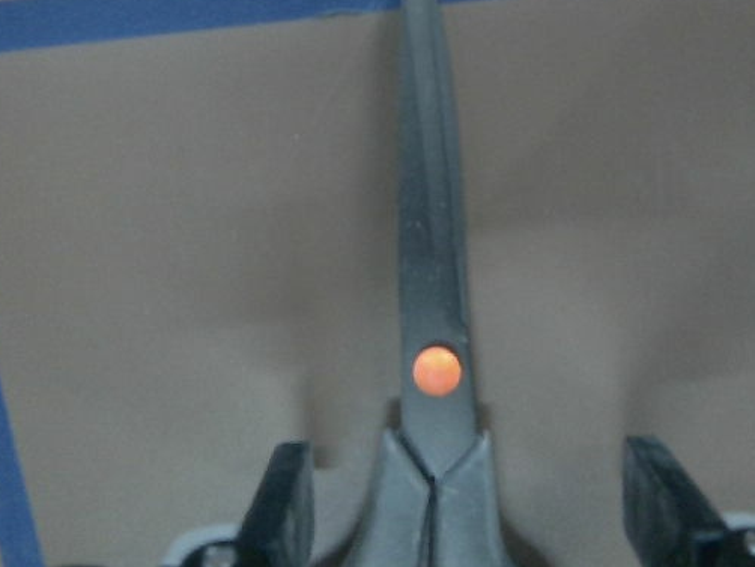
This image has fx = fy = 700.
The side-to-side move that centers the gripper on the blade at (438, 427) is 0.7 cm left.
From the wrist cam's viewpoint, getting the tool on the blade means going up.
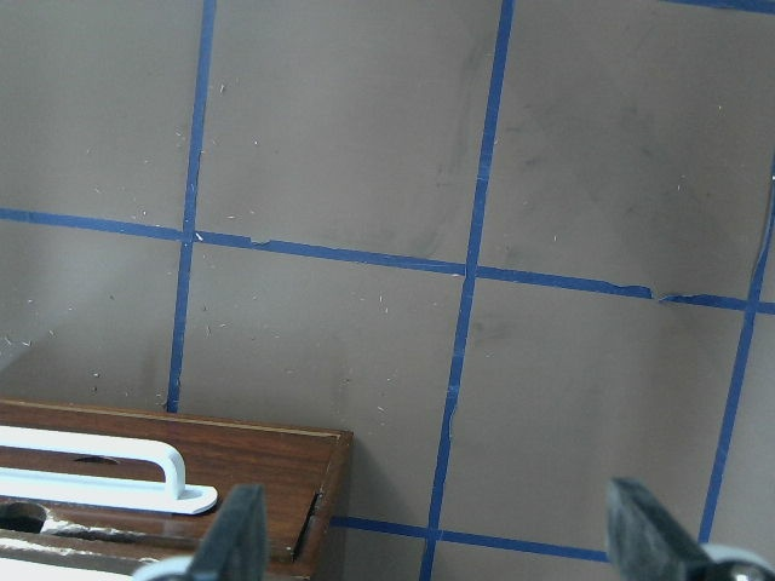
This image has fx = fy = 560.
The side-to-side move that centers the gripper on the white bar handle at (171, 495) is 15.7 cm left.
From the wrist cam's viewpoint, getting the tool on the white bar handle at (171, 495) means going down.
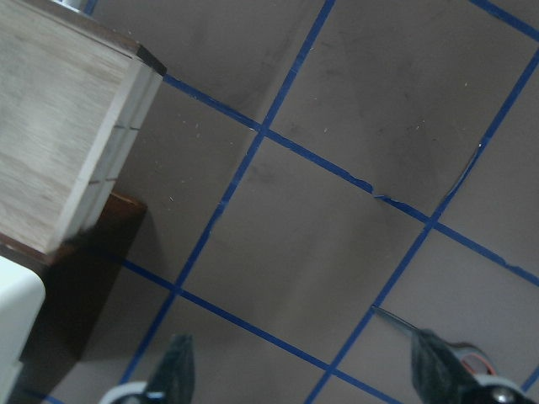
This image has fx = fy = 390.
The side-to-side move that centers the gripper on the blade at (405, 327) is 16.1 cm right.
